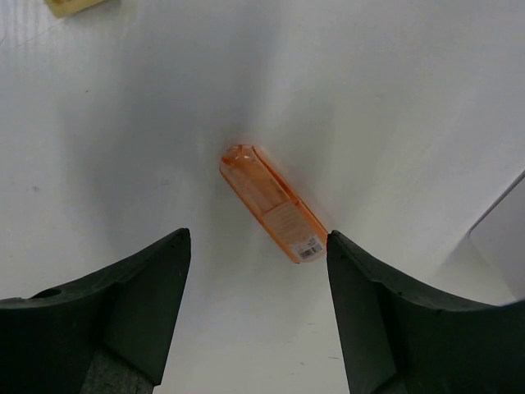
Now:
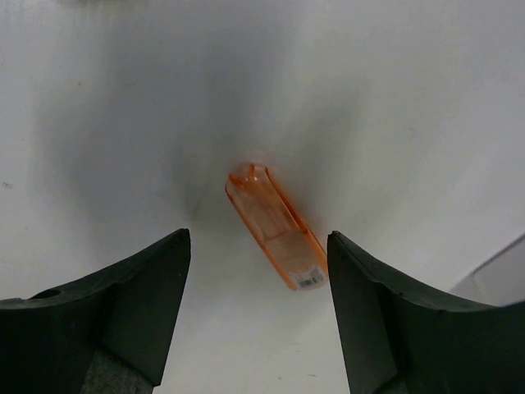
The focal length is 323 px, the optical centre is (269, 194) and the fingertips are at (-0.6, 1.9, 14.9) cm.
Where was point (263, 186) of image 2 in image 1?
[253, 163]
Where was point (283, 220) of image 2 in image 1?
[275, 193]
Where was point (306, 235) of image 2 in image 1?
[298, 206]
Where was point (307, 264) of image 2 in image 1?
[304, 234]
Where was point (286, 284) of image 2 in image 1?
[288, 257]
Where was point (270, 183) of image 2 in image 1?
[258, 160]
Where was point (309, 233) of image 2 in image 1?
[301, 204]
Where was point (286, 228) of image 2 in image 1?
[279, 200]
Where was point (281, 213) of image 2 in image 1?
[272, 187]
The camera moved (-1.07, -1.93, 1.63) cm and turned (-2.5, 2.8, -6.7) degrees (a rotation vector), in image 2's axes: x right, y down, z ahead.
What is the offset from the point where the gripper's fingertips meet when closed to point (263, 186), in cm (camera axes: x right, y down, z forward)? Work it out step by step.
Same point in image 1: (253, 163)
Lens distortion: small
Corrected for the turn = (253, 163) rotated by (2.5, -2.8, 6.7) degrees = (242, 146)
Disparity in y = 146 - 186 = -40 px
Pixels from centre = 146 - 194 = -48 px
Depth = (focal length * move down - pixels from centre * move ahead) / disparity = (323 * (-1.93) - (-48) * 1.63) / (-40) = (-623.39 - (-78.24)) / (-40) = -545.15 / (-40) = 13.6 cm
Right of the camera = (x - centre x) * depth / focal length = (263 - 269) * 13.6 / 323 = -0.3 cm
Down from the camera = (y - centre y) * depth / focal length = (186 - 194) * 13.6 / 323 = -0.3 cm
From the fingertips = (right, down, depth) - fingertips = (-0.3, -0.3, 13.6) - (-0.6, 1.9, 14.9) = (0.3, -2.2, -1.3) cm
Would the fingertips close on that exact spot? no
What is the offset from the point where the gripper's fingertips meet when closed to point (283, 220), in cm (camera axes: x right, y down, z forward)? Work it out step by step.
Same point in image 1: (275, 193)
Lens distortion: small
Corrected for the turn = (275, 193) rotated by (2.5, -2.8, 6.7) degrees = (260, 179)
Disparity in y = 179 - 220 = -41 px
Pixels from centre = 179 - 194 = -15 px
Depth = (focal length * move down - pixels from centre * move ahead) / disparity = (323 * (-1.93) - (-15) * 1.63) / (-41) = (-623.39 - (-24.45)) / (-41) = -598.94 / (-41) = 14.6 cm
Right of the camera = (x - centre x) * depth / focal length = (283 - 269) * 14.6 / 323 = 0.6 cm
Down from the camera = (y - centre y) * depth / focal length = (220 - 194) * 14.6 / 323 = 1.2 cm
From the fingertips = (right, down, depth) - fingertips = (0.6, 1.2, 14.6) - (-0.6, 1.9, 14.9) = (1.2, -0.7, -0.3) cm
Would the fingertips close on that exact spot? yes
